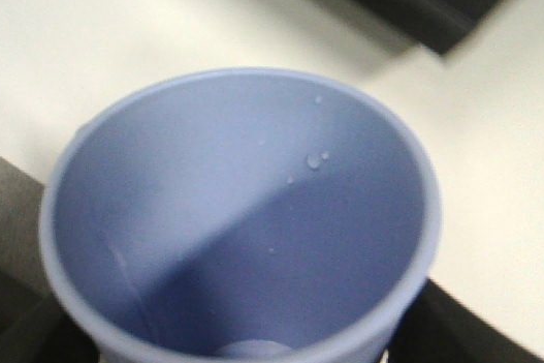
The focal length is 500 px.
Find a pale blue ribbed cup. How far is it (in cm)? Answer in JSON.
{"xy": [242, 218], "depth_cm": 15.8}
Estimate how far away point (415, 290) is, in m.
0.10
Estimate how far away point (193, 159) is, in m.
0.15
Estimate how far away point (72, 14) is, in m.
0.40
